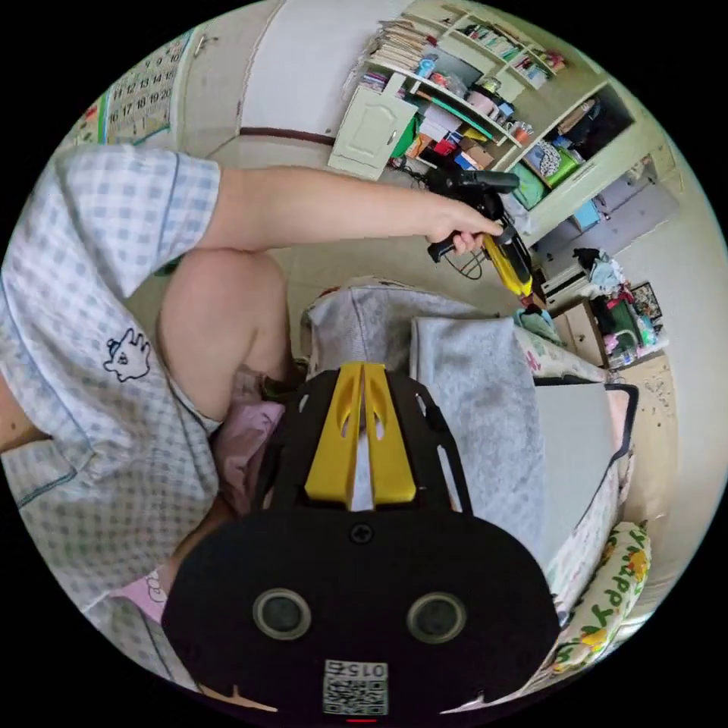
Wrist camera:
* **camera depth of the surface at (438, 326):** 226 millimetres
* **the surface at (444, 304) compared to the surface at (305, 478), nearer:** The surface at (305, 478)
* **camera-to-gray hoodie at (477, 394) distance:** 228 millimetres
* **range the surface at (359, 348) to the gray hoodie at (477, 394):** 147 millimetres
